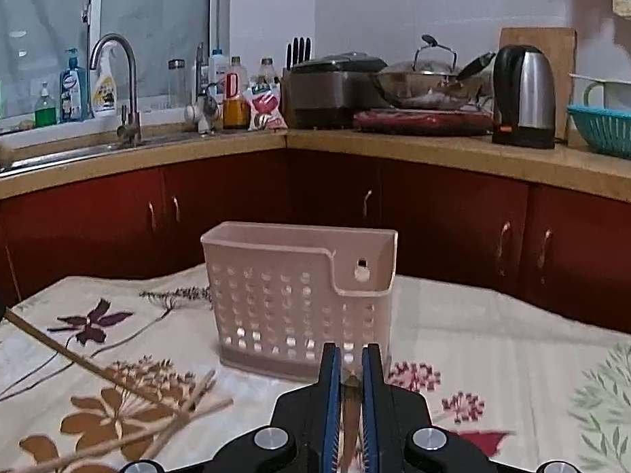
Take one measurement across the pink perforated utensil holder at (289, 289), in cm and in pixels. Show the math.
True span ~ 15.9 cm
Edge pixels: (291, 378), (299, 225)
Span in the image = sqrt((299 - 291)**2 + (378 - 225)**2) = 153 px
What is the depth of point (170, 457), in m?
0.31
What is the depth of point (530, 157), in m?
0.69
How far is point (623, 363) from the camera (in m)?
0.41
